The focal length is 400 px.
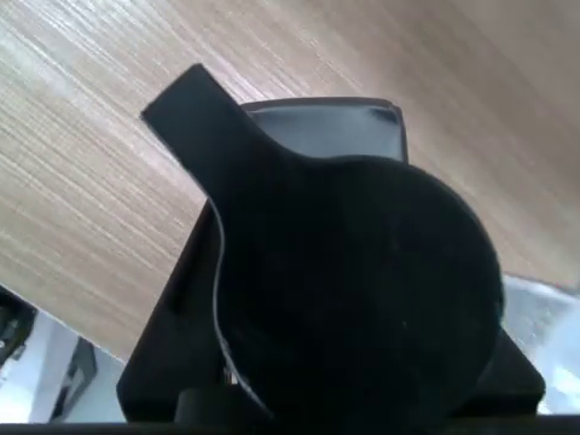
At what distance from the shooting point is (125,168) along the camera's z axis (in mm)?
256

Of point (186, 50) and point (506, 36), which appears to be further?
point (506, 36)

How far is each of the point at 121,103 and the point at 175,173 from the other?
0.058m

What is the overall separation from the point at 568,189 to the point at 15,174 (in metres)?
0.420

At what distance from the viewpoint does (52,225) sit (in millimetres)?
246

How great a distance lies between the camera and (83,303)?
254 mm

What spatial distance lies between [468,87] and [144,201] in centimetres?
25.9

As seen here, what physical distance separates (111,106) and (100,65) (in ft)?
0.089

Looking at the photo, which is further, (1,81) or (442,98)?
(442,98)

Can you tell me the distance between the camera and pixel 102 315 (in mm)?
257

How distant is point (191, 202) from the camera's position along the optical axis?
0.267 m

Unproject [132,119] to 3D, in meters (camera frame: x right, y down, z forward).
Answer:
(-0.105, -0.066, 0.255)

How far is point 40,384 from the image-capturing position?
29.20 inches

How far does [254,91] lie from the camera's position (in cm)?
27.4

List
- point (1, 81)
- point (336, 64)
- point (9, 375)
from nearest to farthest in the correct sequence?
point (1, 81), point (336, 64), point (9, 375)

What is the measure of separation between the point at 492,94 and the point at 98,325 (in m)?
0.340

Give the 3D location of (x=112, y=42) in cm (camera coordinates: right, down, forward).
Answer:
(-11.6, -11.5, 25.0)

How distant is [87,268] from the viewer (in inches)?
9.97

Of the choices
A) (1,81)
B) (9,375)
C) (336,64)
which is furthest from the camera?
(9,375)

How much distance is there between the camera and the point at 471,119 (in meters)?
0.317

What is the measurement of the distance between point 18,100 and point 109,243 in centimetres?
10.7

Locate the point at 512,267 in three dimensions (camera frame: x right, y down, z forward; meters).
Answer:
(0.182, 0.041, 0.334)

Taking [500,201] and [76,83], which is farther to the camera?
[500,201]
